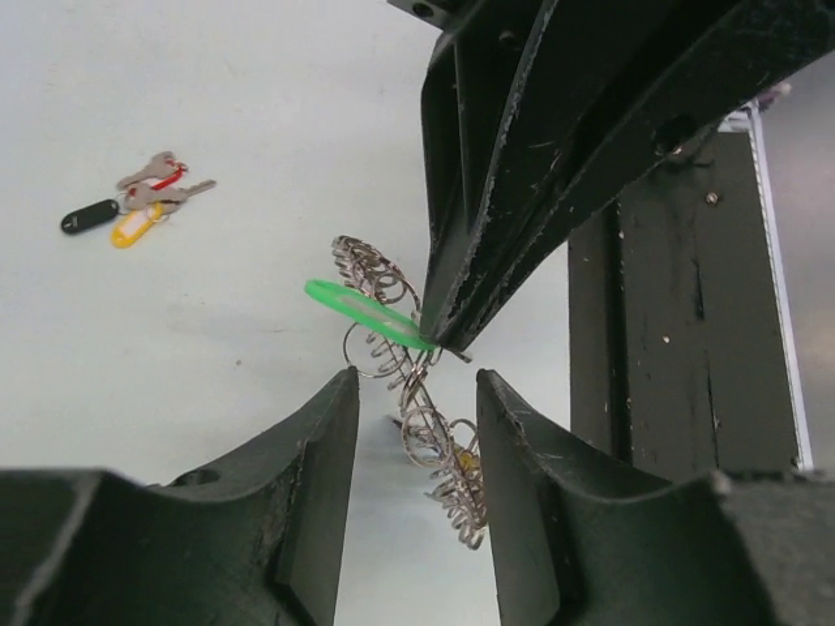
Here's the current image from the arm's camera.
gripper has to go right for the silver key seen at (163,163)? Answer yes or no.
no
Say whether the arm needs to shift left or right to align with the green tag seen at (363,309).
Left.
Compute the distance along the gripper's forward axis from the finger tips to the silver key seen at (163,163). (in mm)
292 millimeters in the pointing direction.
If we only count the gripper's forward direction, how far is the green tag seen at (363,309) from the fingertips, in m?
That'd be 0.027 meters.
